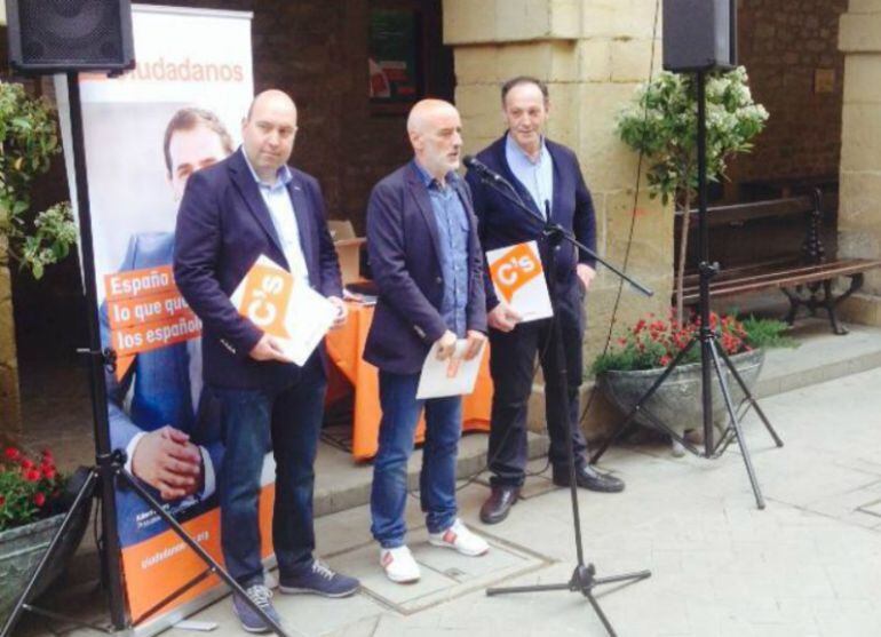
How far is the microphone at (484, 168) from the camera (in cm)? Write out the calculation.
Opposite edges: (465, 155), (500, 181)
Physical size parallel to the image plane ≈ 15.2 cm
Size in pixels = √((500 - 465)² + (181 - 155)²) = 44 px
Focal length ≈ 1220 px
Depth = focal length · physical size / size in pixels = 1220 · 15.2 / 44 = 421.5 cm
